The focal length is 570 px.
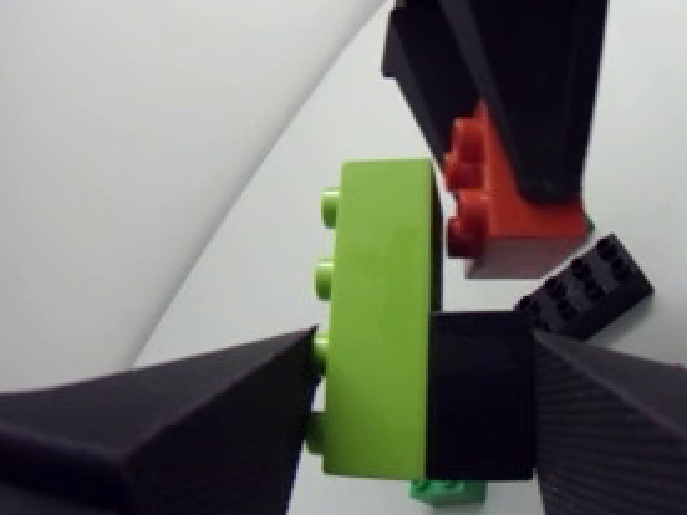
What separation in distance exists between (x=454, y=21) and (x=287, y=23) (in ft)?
2.470

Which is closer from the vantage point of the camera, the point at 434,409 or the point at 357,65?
the point at 434,409

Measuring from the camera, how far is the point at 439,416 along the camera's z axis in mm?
99

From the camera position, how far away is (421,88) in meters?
0.145

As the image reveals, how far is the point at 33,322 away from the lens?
628 mm

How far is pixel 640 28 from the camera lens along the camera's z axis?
1.139ft

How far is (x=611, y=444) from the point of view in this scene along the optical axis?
2.39 inches

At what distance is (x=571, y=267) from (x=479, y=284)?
0.080 m

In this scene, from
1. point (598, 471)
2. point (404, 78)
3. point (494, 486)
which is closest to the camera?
point (598, 471)

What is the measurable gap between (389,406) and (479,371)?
0.057 feet

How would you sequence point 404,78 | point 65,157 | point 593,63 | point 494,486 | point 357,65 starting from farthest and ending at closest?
point 357,65 > point 65,157 > point 494,486 > point 404,78 > point 593,63

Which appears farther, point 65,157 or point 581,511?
point 65,157

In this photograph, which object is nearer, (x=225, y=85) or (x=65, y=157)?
(x=65, y=157)

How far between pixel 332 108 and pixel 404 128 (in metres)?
0.197

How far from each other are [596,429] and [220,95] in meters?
0.747

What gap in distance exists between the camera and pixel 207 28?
723mm

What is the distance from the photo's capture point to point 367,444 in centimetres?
10.1

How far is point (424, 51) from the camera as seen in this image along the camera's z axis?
15.0cm

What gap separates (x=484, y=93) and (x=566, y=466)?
2.67 inches

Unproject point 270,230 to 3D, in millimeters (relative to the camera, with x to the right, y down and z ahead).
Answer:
(-79, -29, 607)

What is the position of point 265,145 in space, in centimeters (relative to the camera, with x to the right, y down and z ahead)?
(-11.2, -15.6, 78.5)

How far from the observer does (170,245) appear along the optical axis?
0.721 meters

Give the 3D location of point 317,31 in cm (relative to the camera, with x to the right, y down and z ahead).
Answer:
(-4.5, -34.3, 81.7)
